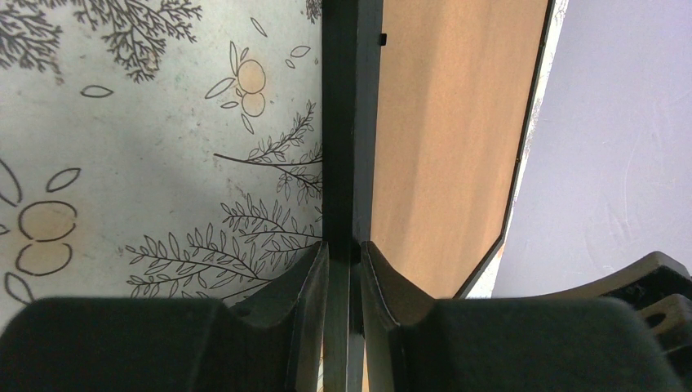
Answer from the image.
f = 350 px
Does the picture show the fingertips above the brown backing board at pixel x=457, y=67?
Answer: No.
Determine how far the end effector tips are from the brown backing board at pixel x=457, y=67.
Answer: About 0.129 m from the brown backing board at pixel x=457, y=67.
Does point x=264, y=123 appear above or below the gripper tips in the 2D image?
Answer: Point x=264, y=123 appears above the gripper tips in the 2D image.
